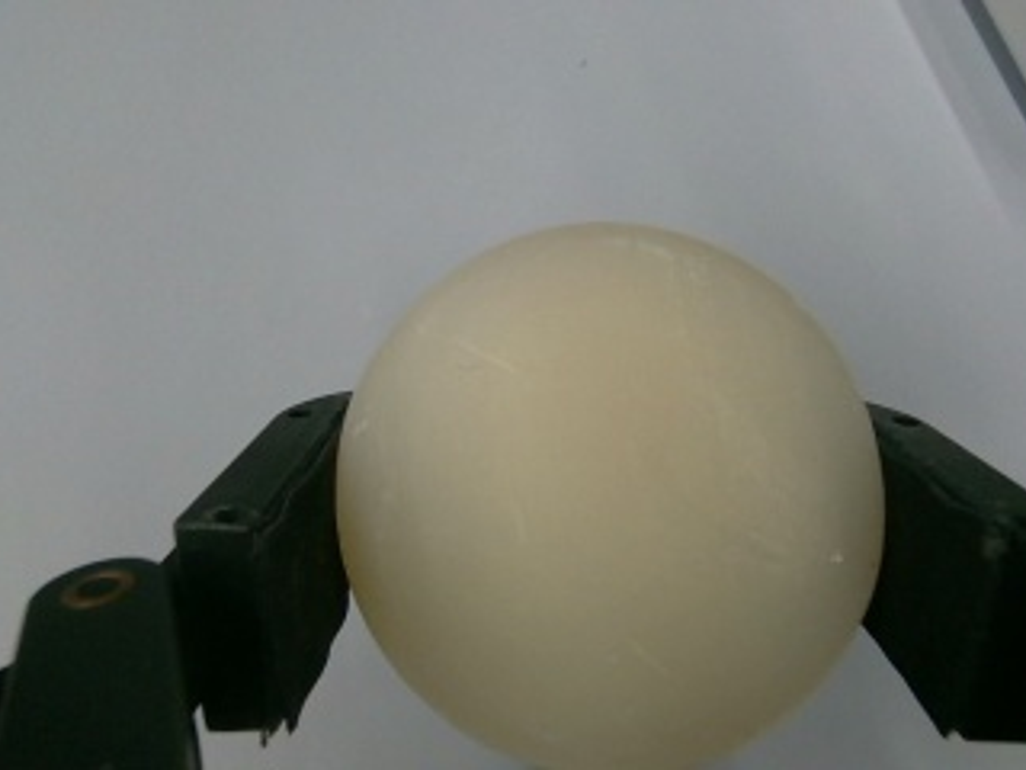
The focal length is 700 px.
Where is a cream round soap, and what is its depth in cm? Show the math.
Position in the image: (610, 473)
Endpoints: (338, 497), (880, 497)
Apparent size = 880 - 338 = 542 px
Actual size ≈ 6.0 cm
Depth = focal length * actual size / apparent size = 700 * 6.0 / 542 = 7.7 cm
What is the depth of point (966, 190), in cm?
16.6
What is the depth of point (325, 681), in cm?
14.2
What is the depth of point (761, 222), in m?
0.166
